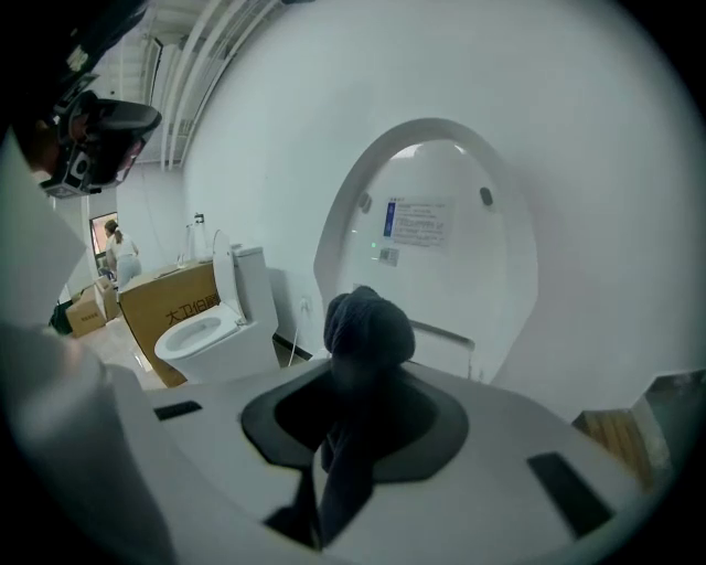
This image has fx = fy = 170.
I need to know: is the lid seen at (441, 233) over 12 cm from the camera?
Options: Yes | No
Yes
Camera distance of point (361, 384)?
Options: 8.6 cm | 14.1 cm
8.6 cm
Please estimate how far the lid seen at (441, 233) lies from point (324, 270).
Options: 12.2 cm | 2.6 cm | 26.2 cm | 5.7 cm
26.2 cm
What distance separates point (470, 155) from the camera?
Options: 33.5 cm | 15.3 cm | 10.4 cm | 22.7 cm
22.7 cm
how far point (242, 156) from point (292, 315)
Options: 98.8 cm | 198.8 cm
98.8 cm
